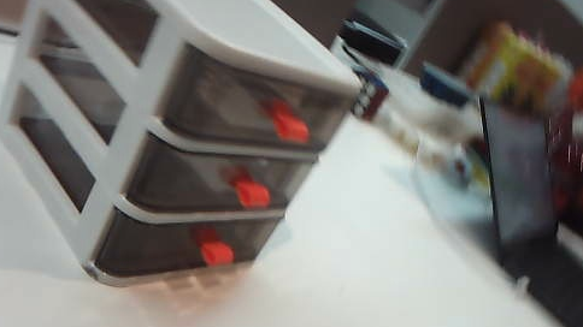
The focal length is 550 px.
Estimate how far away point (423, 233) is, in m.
0.68
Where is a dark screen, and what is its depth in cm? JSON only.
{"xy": [517, 173], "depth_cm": 82.7}
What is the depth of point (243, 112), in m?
0.30
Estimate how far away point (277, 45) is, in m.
0.31
